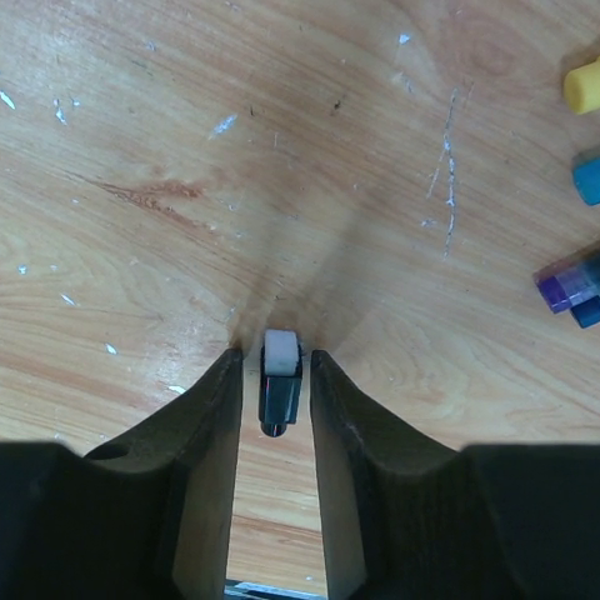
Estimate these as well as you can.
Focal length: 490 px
1. Say whether the arm needs to shift left or right to align with the blue cap @ (590, 311).
right
2. what depth is the blue cap @ (590, 311) at
Round it. Say it as you would aloud.
five inches
3. Tell me how far the end effector's fingertips are from the yellow cap @ (596, 86). Round it. Say it as you would aloud.
four inches
